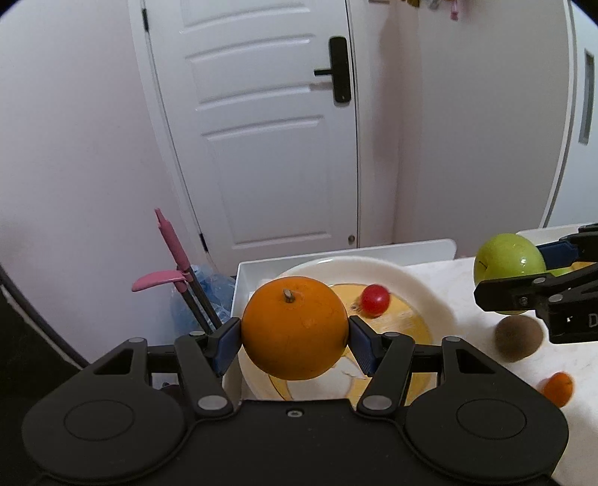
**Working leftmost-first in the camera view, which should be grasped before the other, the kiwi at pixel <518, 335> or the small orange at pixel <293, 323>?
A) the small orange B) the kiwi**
A) the small orange

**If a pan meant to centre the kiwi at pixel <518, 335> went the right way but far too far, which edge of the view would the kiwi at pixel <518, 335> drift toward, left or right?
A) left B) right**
A) left

